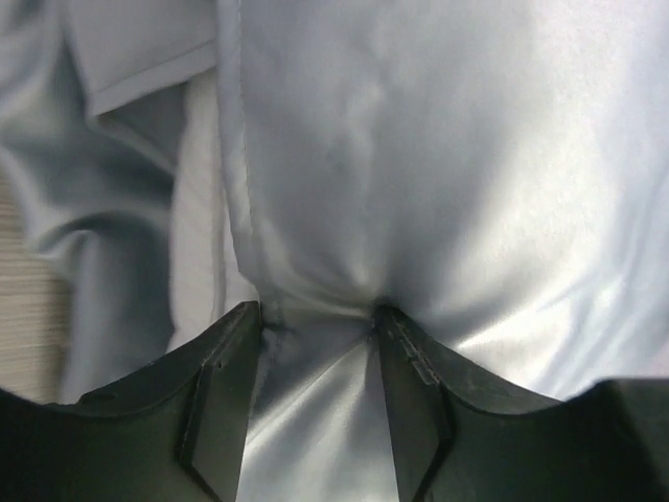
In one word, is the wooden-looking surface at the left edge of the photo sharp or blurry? Blurry
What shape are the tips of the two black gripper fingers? Tapered and angular
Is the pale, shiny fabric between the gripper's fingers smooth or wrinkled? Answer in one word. Wrinkled
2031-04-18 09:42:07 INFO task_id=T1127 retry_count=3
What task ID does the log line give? The task ID in the log line is T1127.
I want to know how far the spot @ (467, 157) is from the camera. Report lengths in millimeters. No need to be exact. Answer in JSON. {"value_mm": 155}
